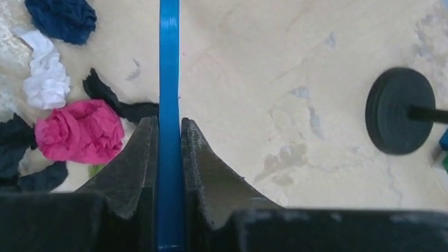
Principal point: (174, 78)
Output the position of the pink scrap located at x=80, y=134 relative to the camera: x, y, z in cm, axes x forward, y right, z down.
(31.0, -7.4, 4.4)
